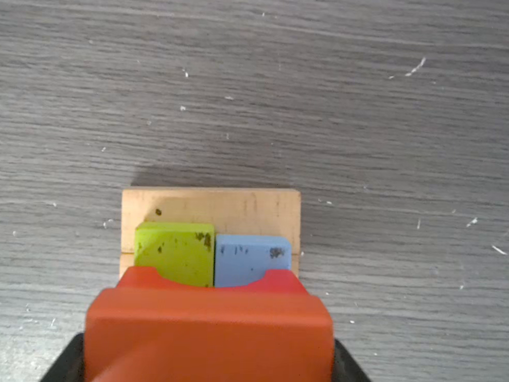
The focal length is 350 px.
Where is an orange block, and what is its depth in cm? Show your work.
Location: (207, 362)
Endpoints: (84, 357), (331, 367)
Apparent size = √((331 − 84)² + (367 − 357)²) = 247 px
True size ≈ 5.8 cm
Depth = focal length × true size / apparent size = 350 × 5.8 / 247 = 8.2 cm
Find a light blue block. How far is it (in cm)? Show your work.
Location: (248, 254)
Endpoints: (215, 260), (291, 260)
Apparent size = 291 − 215 = 76 px
True size ≈ 2.8 cm
Depth = focal length × true size / apparent size = 350 × 2.8 / 76 = 12.9 cm
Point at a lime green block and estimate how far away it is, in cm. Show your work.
Location: (176, 248)
Endpoints: (135, 252), (214, 255)
Apparent size = √((214 − 135)² + (255 − 252)²) = 79 px
True size ≈ 3.0 cm
Depth = focal length × true size / apparent size = 350 × 3.0 / 79 = 13.3 cm
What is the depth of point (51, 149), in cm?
15.5
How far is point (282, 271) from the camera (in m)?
0.121
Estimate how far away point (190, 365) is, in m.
0.081
